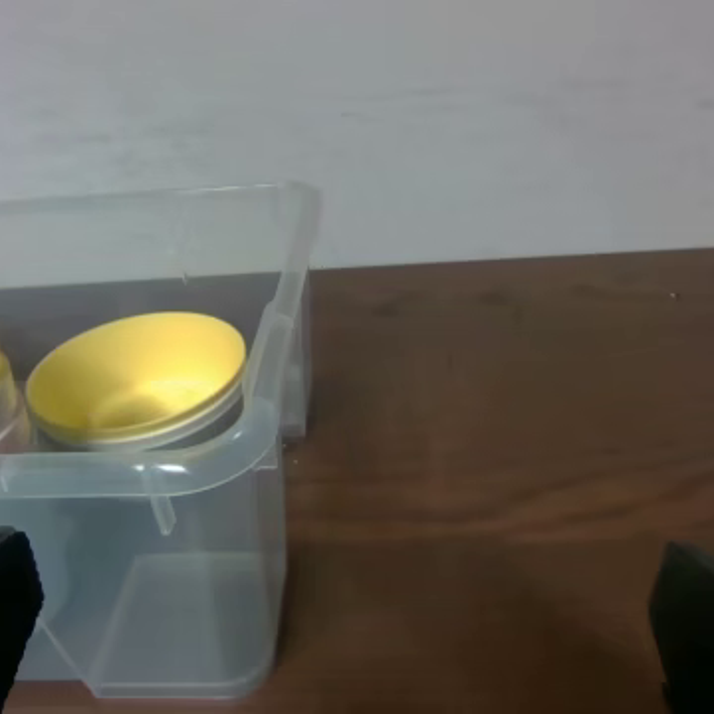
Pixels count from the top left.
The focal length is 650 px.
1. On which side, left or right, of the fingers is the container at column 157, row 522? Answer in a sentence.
Relative to my fingers, the container at column 157, row 522 is on my left.
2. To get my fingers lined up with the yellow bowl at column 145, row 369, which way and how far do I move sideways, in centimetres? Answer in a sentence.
The TCP must translate sideways to align with the yellow bowl at column 145, row 369, by 11.9 cm to the left.
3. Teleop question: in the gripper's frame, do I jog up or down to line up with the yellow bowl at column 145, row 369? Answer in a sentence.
For pointing at the yellow bowl at column 145, row 369, the required vertical shift in the gripper's own frame is down.
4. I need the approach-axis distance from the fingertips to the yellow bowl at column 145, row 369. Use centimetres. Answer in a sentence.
The remaining forward travel before the fingers are even with the yellow bowl at column 145, row 369 is 28.6 cm.
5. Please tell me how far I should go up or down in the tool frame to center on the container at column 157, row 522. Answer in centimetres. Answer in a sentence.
The up/down move of the end effector in its own frame that lines it up with the container at column 157, row 522 is 5.5 cm down.
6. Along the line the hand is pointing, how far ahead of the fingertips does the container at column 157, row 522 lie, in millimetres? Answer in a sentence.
The along-axis distance from the fingertips to the container at column 157, row 522 works out to 82 mm.
